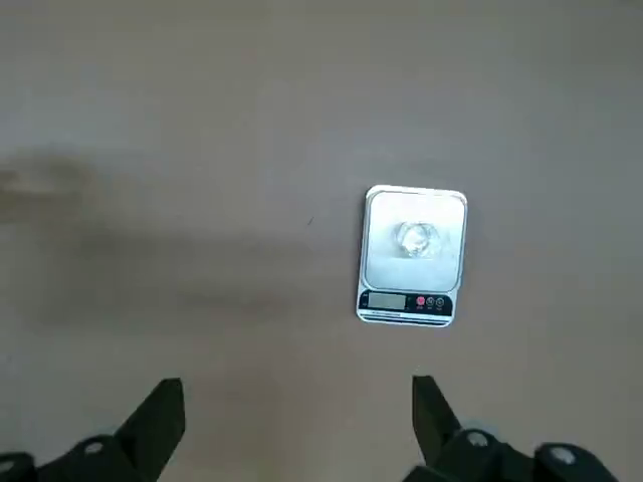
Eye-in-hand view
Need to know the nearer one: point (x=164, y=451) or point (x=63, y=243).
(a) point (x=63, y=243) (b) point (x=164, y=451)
b
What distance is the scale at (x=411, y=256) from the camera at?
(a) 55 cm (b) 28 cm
a
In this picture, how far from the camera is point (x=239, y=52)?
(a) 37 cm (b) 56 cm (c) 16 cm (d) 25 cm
b
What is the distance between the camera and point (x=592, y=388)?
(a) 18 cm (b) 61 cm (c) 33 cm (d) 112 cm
b
